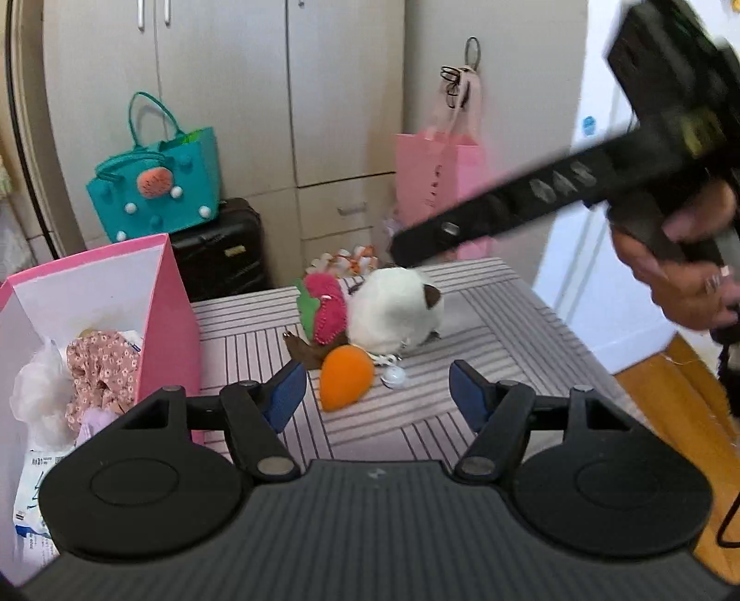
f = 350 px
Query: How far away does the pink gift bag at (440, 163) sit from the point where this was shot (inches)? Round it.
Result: Roughly 30 inches from the viewpoint.
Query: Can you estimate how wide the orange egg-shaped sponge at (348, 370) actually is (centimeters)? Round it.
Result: About 4 centimeters across.
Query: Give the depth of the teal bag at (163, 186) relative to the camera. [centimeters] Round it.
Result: I'd estimate 63 centimeters.
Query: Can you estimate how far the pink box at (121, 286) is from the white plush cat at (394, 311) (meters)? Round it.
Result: The distance is about 0.25 meters.
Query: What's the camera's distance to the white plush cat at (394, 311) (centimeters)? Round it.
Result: 27 centimeters or so.
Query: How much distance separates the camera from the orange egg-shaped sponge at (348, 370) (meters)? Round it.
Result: Maybe 0.25 meters.
